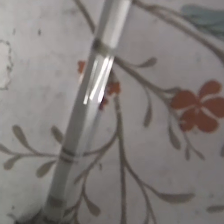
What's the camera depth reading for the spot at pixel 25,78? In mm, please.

78

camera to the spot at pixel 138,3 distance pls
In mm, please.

76

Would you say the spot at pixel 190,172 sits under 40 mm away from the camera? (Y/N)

N

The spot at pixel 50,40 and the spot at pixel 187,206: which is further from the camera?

spot at pixel 187,206

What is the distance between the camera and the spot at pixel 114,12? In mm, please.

76

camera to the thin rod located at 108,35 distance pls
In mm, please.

78

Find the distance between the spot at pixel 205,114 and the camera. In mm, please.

92

